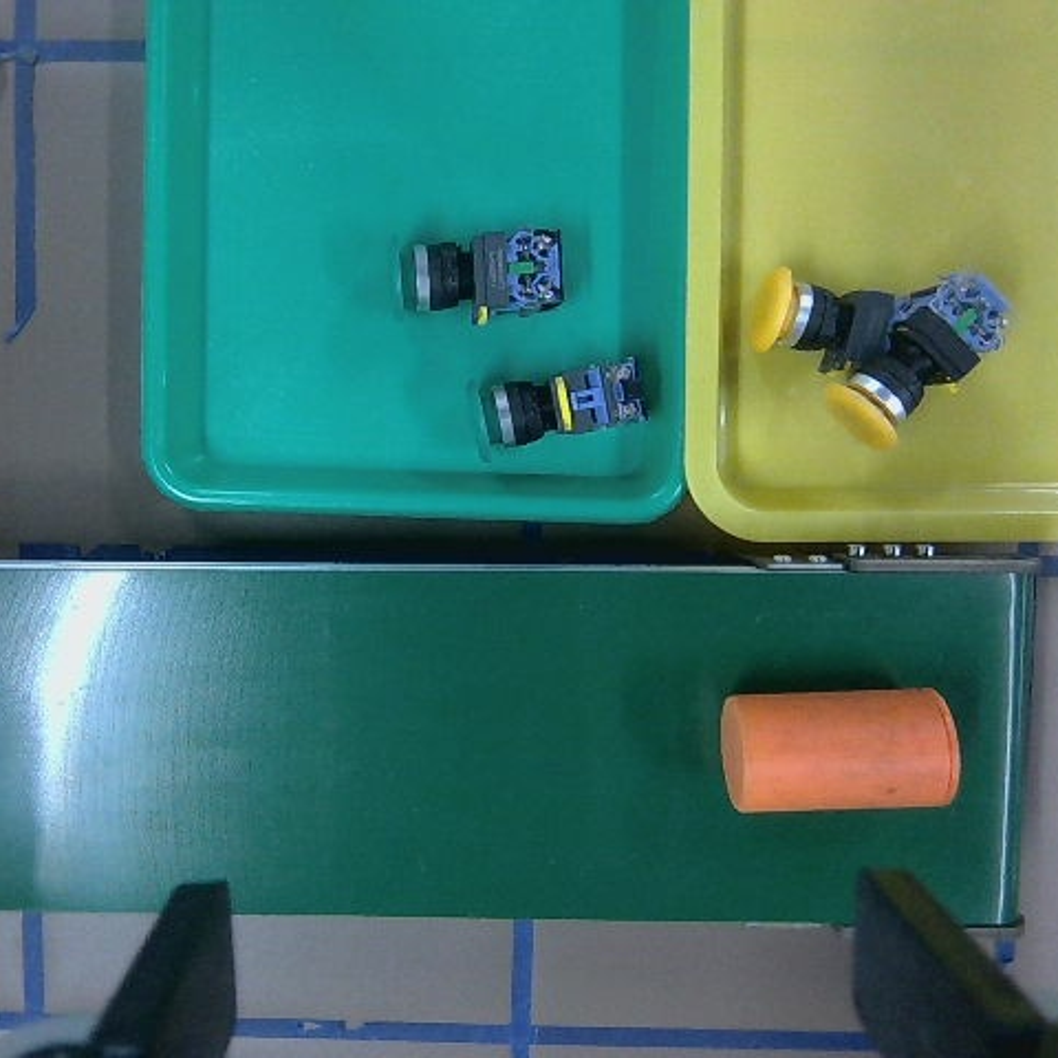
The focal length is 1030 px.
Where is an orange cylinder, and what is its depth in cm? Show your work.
Pixel: (825, 750)
Edge pixels: (724, 754), (957, 746)
Span in the image = √((957 − 724)² + (754 − 746)²) = 233 px
True span ≈ 9.1 cm
Distance = focal length × true span / span in the image = 1030 × 9.1 / 233 = 40.2 cm
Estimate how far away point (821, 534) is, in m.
0.460
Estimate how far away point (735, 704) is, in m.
0.416
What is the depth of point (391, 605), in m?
0.426
